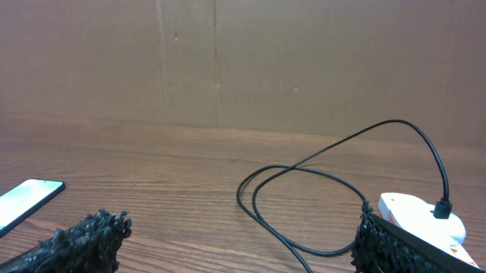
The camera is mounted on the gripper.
The distance separating the phone at (x=33, y=193) from the fingertips is 447mm.
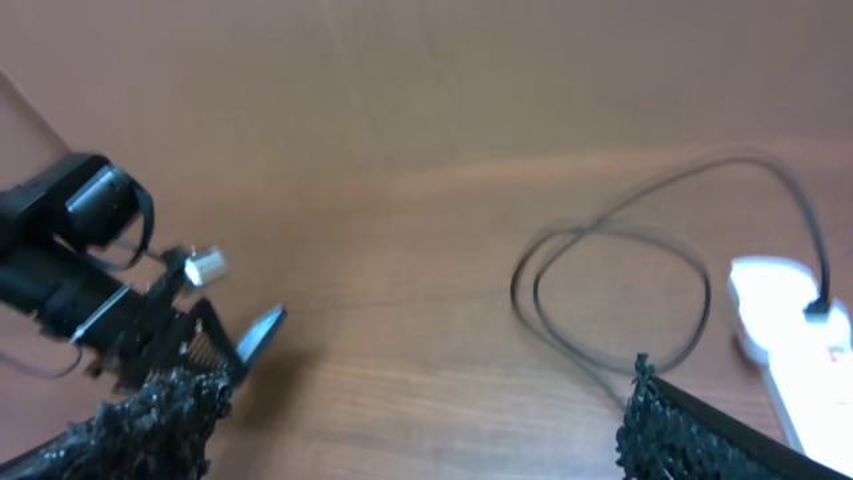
The distance separating the white elongated power-strip socket at (x=795, y=344) from the fingertips is 381mm.
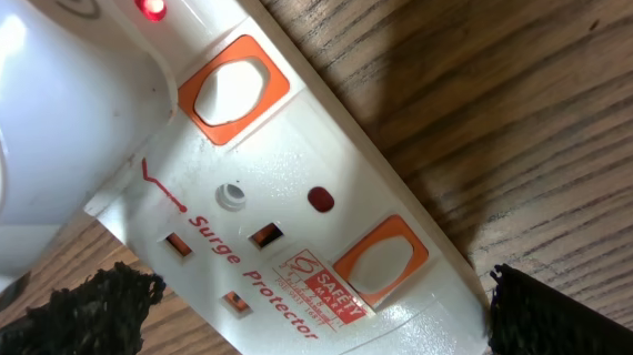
The distance separating the red light at (x=149, y=0) from the fingertips is 78mm.
